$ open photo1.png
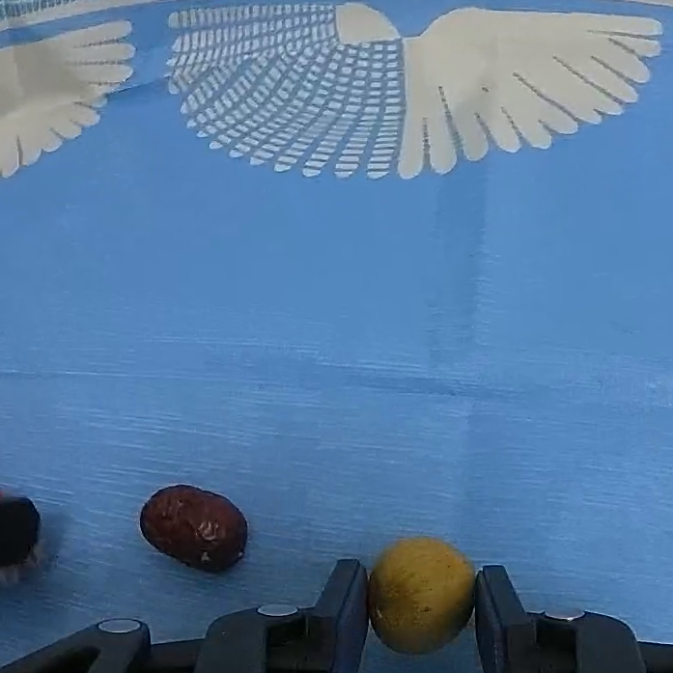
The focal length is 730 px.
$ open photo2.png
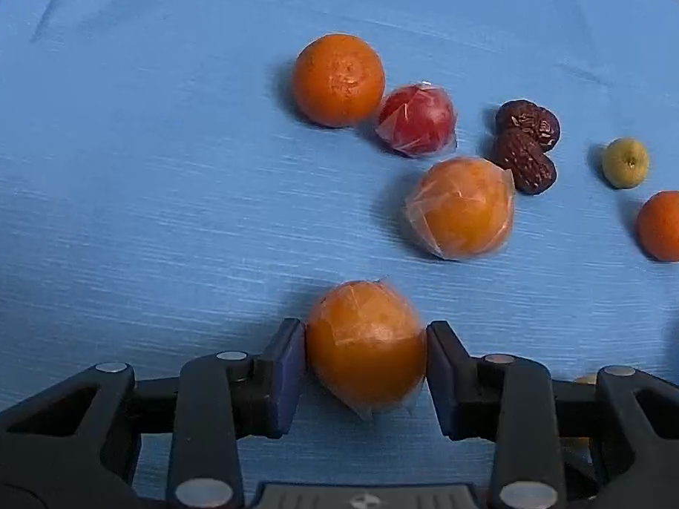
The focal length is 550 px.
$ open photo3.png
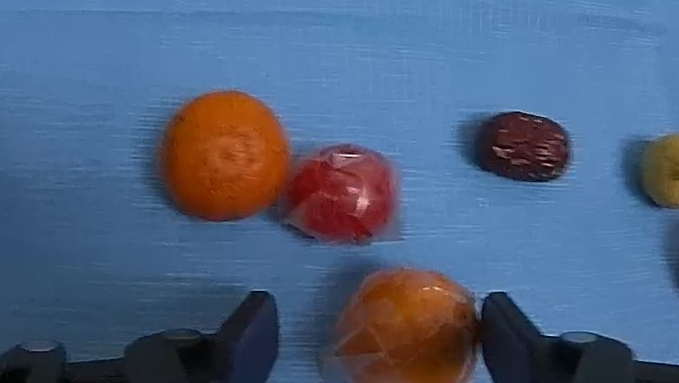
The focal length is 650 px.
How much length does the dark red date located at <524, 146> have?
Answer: 3.3 centimeters.
